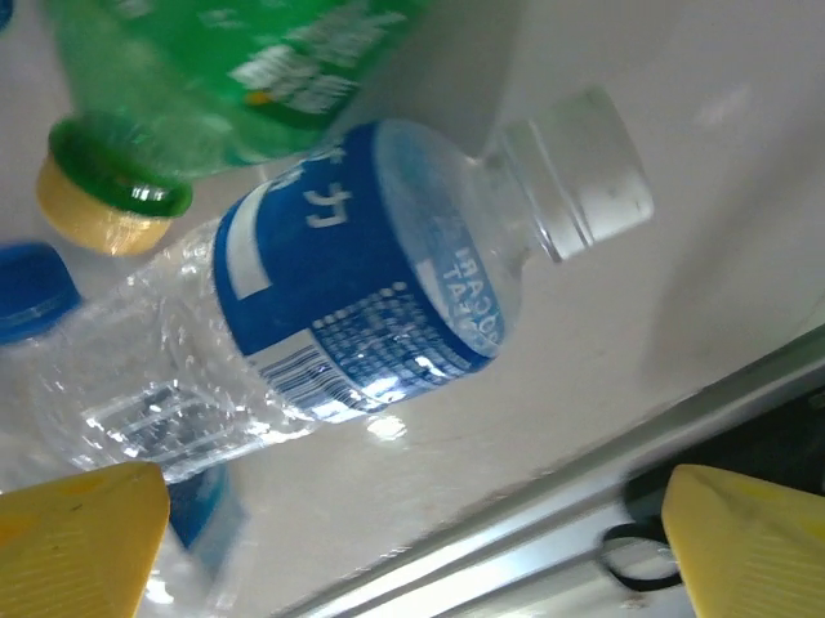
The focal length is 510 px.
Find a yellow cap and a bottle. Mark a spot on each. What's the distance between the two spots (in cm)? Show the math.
Yellow cap: at (96, 225), depth ≈ 11.8 cm
Bottle: at (356, 286), depth ≈ 9.6 cm
Difference across the image ≈ 6.6 cm
Depth difference = 11.8 - 9.6 = 2.2 cm
Straight-line distance = √(difference across the image² + depth difference²) = √(6.6² + 2.2²) = 7.0 cm
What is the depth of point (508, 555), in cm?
23.4
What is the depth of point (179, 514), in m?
0.187
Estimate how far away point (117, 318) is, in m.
0.125
